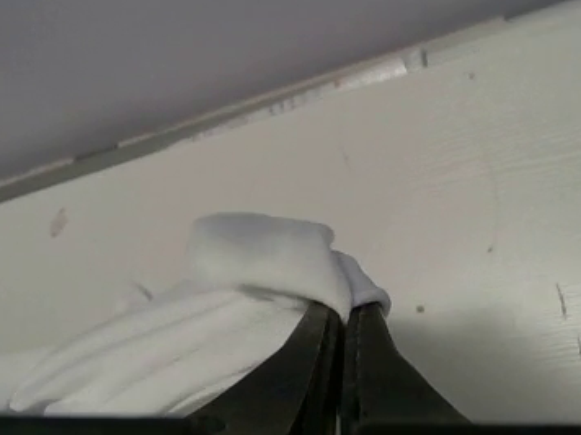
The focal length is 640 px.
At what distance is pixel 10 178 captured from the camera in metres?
0.88

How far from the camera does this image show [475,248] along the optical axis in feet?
1.62

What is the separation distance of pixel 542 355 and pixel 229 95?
0.41 metres

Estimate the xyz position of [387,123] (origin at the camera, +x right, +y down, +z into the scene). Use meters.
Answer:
(0.088, -0.085, 0.572)

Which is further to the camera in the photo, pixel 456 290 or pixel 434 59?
pixel 434 59

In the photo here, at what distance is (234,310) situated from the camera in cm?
16.3

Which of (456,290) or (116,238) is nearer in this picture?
(456,290)

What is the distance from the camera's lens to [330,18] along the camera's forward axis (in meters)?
0.56

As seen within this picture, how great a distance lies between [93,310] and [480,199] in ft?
1.42

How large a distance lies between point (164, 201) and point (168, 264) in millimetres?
73

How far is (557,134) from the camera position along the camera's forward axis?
1.579 feet

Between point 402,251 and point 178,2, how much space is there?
27.8 centimetres

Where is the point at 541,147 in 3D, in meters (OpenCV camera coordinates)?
(0.198, -0.056, 0.486)

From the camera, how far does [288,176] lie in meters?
0.62

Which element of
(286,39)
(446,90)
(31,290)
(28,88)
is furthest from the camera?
(31,290)

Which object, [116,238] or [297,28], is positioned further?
[116,238]

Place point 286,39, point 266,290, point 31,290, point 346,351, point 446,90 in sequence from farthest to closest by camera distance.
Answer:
point 31,290 > point 286,39 > point 446,90 > point 266,290 > point 346,351

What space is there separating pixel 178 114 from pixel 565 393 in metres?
0.49

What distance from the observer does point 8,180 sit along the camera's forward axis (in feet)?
2.90

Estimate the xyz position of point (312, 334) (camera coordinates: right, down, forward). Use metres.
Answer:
(0.004, 0.021, 0.113)

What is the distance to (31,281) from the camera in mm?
781

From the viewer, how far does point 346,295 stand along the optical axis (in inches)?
5.47

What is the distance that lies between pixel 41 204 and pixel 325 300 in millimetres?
738
